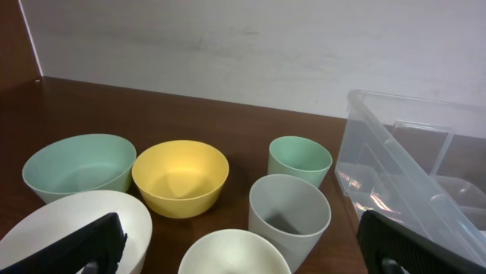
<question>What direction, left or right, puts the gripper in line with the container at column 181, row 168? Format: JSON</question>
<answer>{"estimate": "left"}</answer>
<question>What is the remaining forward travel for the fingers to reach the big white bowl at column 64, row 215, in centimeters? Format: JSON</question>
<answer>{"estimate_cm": 10.9}</answer>
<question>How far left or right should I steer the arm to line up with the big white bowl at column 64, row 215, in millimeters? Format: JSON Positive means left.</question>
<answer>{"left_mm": 174}</answer>
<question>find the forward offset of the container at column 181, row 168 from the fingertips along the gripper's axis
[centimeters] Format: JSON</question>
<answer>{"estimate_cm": 24.0}</answer>
